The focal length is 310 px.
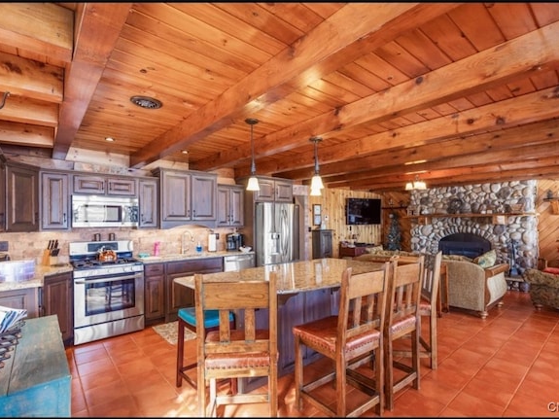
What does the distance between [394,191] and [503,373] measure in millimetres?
6590

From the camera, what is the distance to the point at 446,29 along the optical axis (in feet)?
5.37

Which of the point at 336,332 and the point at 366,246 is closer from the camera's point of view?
the point at 336,332

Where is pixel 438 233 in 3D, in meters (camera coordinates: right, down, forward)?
(4.11, 0.63, 8.02)

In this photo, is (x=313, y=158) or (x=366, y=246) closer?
(x=313, y=158)

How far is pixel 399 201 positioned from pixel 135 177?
24.2 feet

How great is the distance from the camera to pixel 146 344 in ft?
11.3

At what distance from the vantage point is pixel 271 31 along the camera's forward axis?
160 centimetres

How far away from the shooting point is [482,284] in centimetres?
431

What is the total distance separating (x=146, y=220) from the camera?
4381 millimetres

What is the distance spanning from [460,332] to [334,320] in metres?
2.36

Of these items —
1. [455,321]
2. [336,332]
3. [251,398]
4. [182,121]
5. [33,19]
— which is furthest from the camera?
[455,321]

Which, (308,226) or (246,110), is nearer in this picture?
(246,110)

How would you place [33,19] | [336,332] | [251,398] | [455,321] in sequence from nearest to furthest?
[251,398] < [33,19] < [336,332] < [455,321]

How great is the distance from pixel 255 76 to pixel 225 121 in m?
0.53

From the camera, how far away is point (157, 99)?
8.20 feet

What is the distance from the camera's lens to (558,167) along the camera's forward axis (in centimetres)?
518

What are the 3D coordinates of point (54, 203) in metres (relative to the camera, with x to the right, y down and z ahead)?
(-2.71, -0.07, 3.69)

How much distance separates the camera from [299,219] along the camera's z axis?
6087mm

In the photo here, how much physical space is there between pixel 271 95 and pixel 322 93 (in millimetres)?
642

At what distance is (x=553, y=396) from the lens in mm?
2300

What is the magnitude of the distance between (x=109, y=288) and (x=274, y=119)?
2834 mm

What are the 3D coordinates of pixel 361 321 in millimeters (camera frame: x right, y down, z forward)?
(571, 782, 2171)
